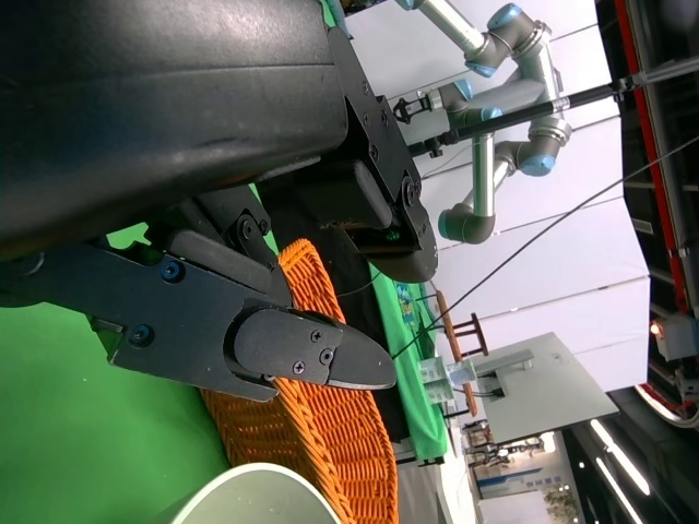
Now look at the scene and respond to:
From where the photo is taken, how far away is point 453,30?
4.317 ft

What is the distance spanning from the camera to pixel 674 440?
393.7 centimetres

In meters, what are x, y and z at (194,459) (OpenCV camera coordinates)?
(-0.114, 0.139, 0.302)

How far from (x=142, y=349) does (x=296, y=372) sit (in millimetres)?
38

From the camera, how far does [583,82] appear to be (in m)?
1.599

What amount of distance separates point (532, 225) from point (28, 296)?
6.305 ft

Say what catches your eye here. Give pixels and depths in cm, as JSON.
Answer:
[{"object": "basket", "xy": [316, 438], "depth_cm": 29.1}]

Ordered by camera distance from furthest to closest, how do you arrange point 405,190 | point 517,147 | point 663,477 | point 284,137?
point 663,477
point 517,147
point 405,190
point 284,137

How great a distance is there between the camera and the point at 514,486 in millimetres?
4366

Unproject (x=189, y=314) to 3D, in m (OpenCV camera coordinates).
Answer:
(-0.034, 0.011, 0.087)

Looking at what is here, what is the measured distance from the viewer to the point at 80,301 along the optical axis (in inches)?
2.91

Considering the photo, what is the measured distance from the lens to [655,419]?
418.1 cm

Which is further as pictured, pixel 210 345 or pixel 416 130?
pixel 416 130

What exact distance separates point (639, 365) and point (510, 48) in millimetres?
1517

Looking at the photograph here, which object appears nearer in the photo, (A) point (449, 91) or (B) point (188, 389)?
(B) point (188, 389)

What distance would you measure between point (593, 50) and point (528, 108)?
1.038 metres

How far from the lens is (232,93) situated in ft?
0.214

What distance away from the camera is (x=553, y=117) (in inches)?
57.19
